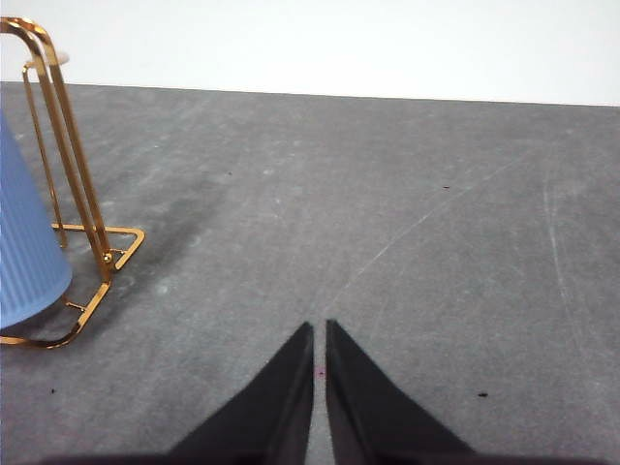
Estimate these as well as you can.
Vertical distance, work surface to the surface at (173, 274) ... 0.0 cm
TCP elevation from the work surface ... 11.6 cm
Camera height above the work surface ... 21.0 cm
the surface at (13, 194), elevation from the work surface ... 9.8 cm
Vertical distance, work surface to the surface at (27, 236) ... 7.4 cm
